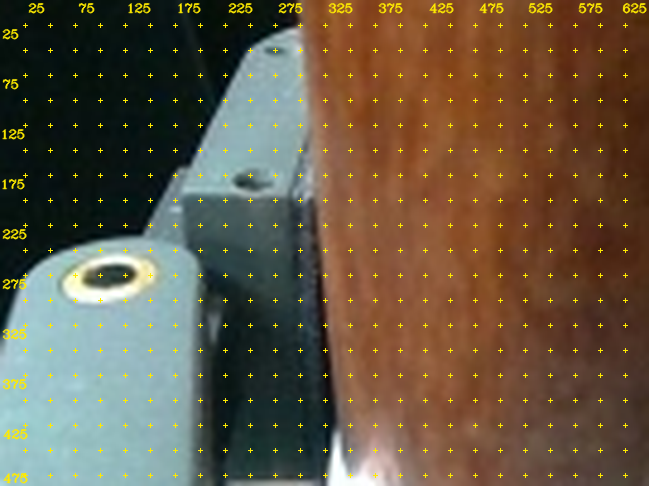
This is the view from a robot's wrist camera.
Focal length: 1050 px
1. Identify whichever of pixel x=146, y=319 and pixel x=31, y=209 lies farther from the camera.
pixel x=31, y=209
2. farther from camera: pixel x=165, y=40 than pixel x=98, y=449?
Yes
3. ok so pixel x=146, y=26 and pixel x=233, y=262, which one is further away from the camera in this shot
pixel x=146, y=26
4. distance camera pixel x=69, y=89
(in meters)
1.33
